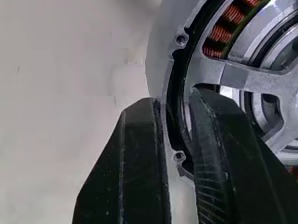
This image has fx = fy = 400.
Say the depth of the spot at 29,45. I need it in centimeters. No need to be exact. 16 centimeters
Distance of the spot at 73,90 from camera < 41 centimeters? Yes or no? Yes
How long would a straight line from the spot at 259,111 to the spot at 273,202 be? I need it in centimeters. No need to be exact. 5 centimeters
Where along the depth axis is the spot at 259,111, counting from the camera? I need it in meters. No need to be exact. 0.11 meters
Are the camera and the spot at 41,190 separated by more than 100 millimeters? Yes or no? Yes
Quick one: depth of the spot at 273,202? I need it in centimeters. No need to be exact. 6 centimeters
